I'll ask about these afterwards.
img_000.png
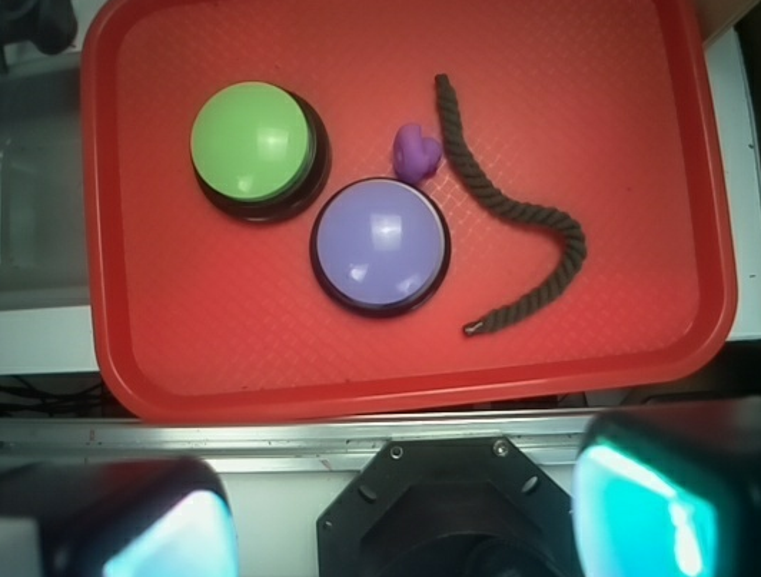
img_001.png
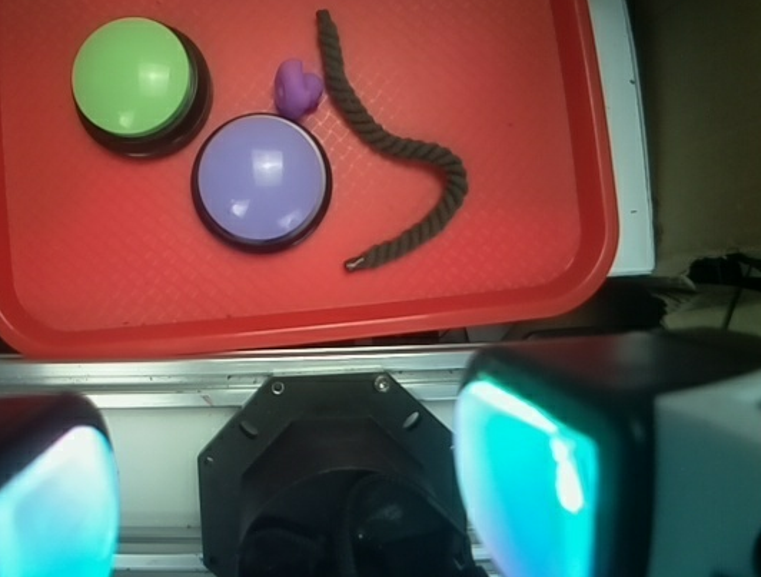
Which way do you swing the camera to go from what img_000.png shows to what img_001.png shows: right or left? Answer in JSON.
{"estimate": "right"}

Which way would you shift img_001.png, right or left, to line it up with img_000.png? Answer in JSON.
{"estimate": "right"}

